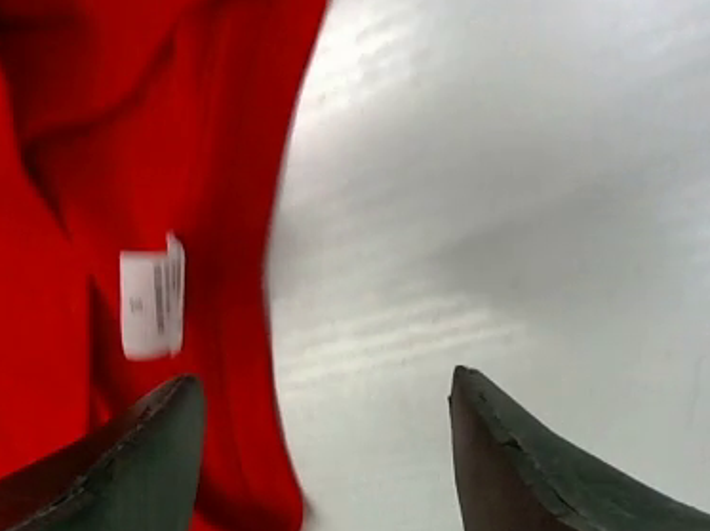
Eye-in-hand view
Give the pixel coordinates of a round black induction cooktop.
not found
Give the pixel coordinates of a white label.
(149,301)
